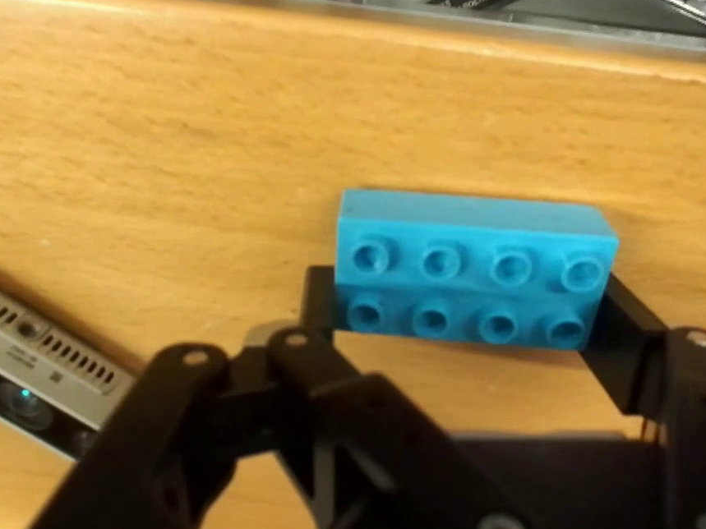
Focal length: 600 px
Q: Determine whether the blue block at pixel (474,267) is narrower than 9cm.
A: yes
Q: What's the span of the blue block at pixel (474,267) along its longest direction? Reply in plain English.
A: Somewhere around 6.6cm.
